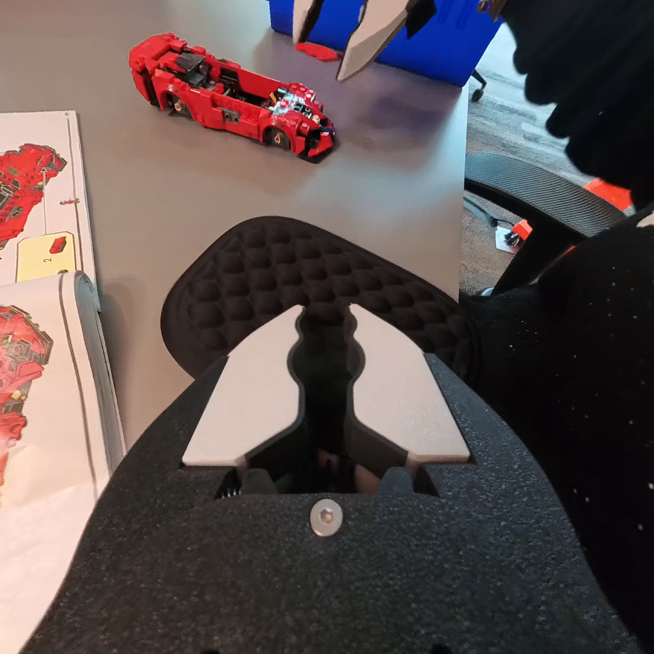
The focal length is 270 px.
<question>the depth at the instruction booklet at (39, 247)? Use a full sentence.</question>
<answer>Measured from the camera, the instruction booklet at (39, 247) is 6.5 inches away.</answer>
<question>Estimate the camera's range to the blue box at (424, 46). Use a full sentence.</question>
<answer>The picture puts the blue box at (424, 46) at a depth of 13.4 inches.</answer>
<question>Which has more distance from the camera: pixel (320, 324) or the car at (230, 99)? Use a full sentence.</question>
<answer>Of the car at (230, 99) and pixel (320, 324), the more distant from the viewpoint is the car at (230, 99).</answer>
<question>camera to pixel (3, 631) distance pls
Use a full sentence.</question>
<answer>The camera sees pixel (3, 631) at a depth of 3.8 inches.</answer>
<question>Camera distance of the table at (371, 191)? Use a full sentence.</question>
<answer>Seen from the camera, the table at (371, 191) lies at a depth of 9.6 inches.</answer>
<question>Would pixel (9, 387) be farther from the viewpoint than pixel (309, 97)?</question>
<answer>No</answer>
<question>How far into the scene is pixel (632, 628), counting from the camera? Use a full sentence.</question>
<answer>The distance between the camera and pixel (632, 628) comes out to 4.5 inches.</answer>
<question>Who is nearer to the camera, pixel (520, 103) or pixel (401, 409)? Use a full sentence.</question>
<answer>Between pixel (401, 409) and pixel (520, 103), the nearer to the camera turns out to be pixel (401, 409).</answer>
